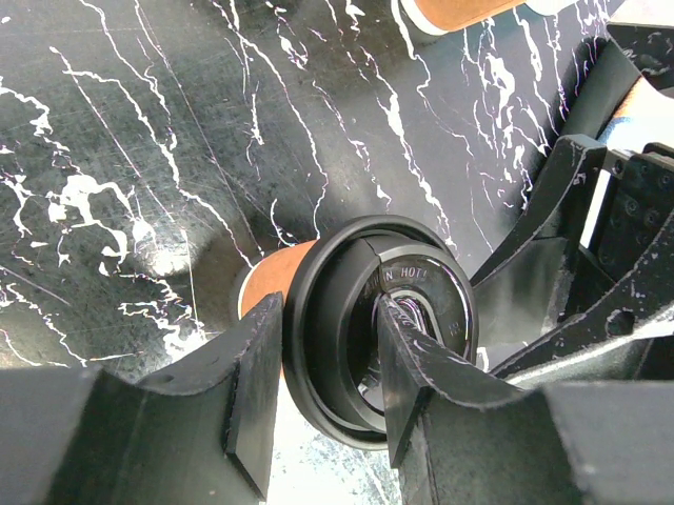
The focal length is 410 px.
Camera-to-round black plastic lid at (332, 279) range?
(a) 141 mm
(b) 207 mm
a
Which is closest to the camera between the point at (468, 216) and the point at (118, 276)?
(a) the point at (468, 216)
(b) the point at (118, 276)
b
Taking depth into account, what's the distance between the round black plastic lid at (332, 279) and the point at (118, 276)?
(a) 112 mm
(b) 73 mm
a
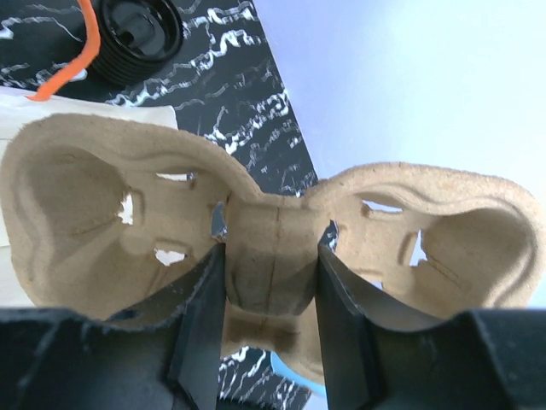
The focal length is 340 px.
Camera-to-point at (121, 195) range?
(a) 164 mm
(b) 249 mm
a
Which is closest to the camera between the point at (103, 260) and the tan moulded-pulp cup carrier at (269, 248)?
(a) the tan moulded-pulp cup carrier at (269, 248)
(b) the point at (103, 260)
a
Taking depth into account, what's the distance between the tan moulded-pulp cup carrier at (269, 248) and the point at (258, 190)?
23 mm
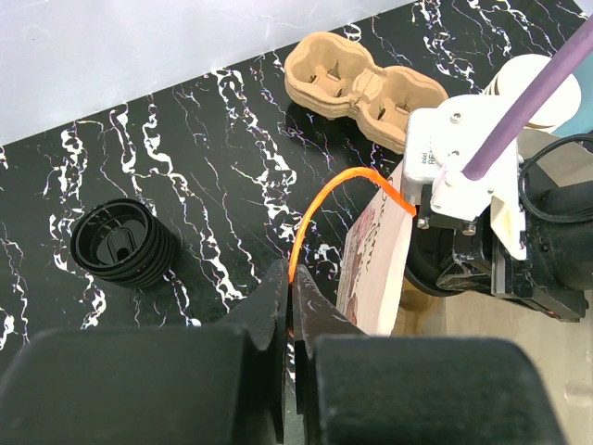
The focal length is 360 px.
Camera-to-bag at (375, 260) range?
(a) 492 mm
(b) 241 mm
b
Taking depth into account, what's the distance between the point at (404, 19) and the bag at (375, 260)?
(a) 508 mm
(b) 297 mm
a
